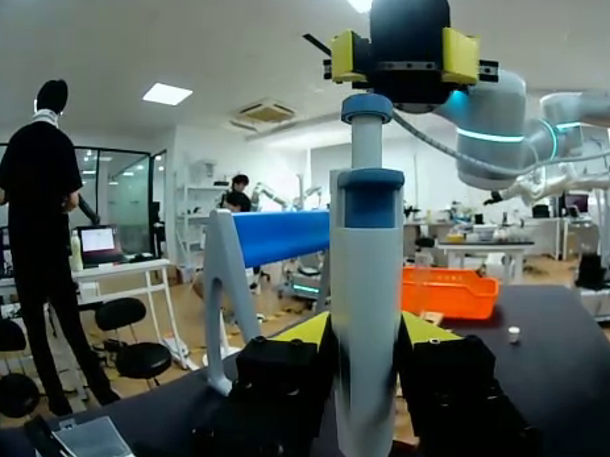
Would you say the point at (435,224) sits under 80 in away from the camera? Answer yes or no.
no
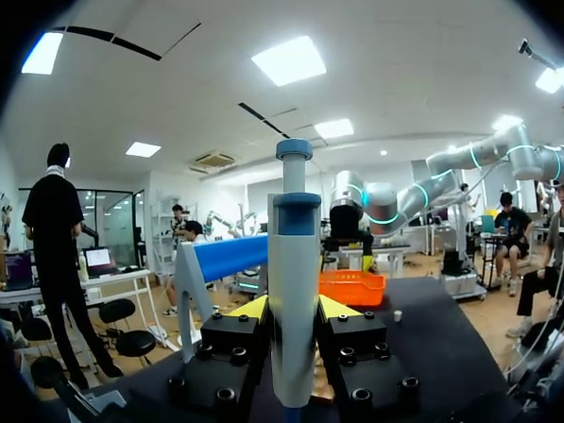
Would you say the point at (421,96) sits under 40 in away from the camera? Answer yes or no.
no
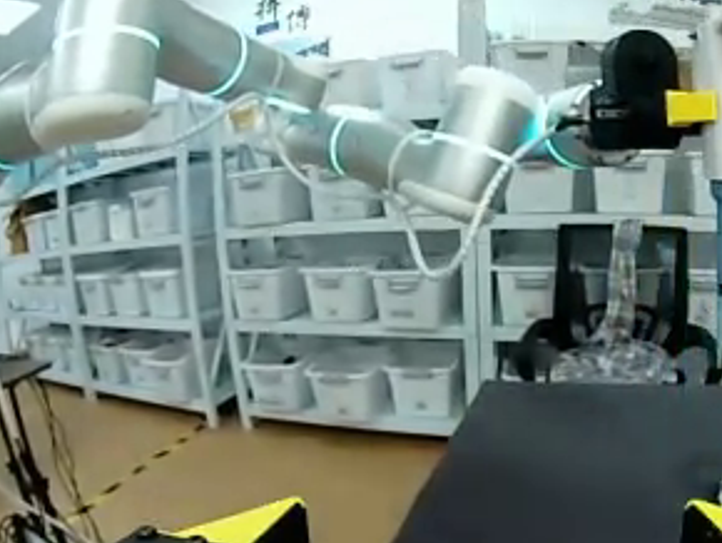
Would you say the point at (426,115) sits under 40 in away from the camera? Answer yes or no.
no
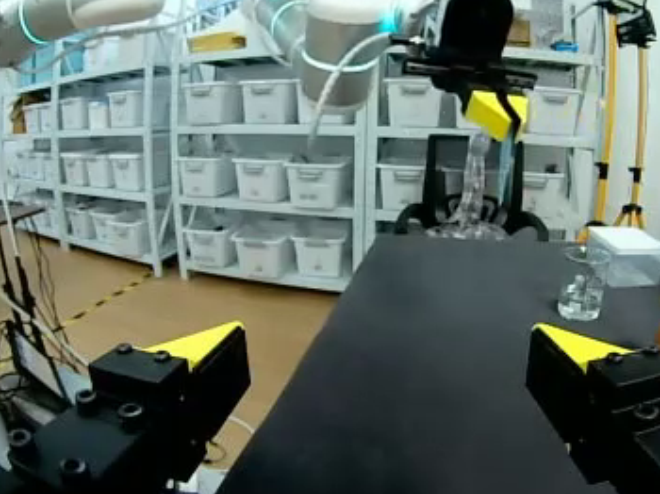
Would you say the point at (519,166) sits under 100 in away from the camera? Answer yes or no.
yes
